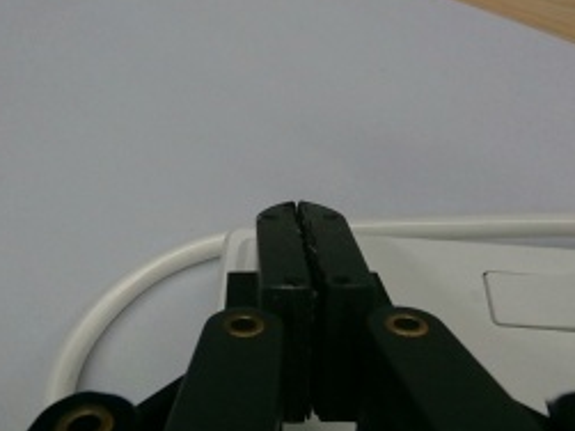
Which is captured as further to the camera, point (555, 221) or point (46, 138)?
point (46, 138)

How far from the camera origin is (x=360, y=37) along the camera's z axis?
22.4cm

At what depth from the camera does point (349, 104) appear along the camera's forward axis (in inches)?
7.71

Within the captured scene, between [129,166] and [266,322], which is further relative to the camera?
[129,166]

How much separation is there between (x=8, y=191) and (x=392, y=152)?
135mm

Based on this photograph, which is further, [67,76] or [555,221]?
[67,76]

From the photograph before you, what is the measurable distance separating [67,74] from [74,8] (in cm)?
5.4

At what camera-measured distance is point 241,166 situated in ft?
0.571

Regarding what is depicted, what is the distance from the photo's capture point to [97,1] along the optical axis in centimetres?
24.0

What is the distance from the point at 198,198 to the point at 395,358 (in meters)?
0.112

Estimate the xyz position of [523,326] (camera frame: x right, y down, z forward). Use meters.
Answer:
(0.051, 0.024, 0.112)

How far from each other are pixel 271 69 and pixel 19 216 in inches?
4.47

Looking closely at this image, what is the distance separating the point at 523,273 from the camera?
0.392 ft

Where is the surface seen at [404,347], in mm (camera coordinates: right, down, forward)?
(15, 17, 66)

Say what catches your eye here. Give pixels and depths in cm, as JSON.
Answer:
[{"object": "white power strip", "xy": [571, 340], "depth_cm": 11.0}]

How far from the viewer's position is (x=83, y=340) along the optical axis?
0.126 meters

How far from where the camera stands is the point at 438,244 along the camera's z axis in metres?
0.106

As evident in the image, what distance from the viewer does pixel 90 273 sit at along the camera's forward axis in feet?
0.476
